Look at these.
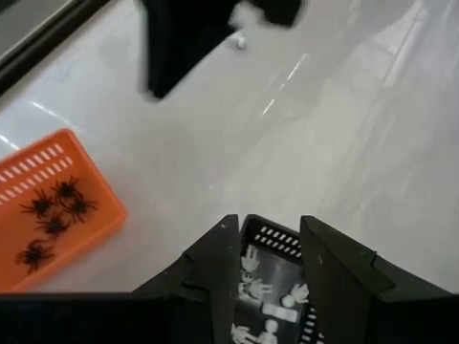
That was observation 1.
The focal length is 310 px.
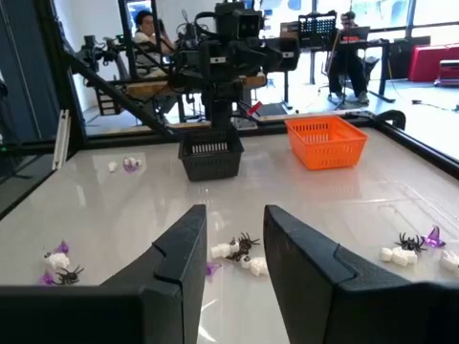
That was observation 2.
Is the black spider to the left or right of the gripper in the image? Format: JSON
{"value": "right"}
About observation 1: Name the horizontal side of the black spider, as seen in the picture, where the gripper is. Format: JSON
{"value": "right"}
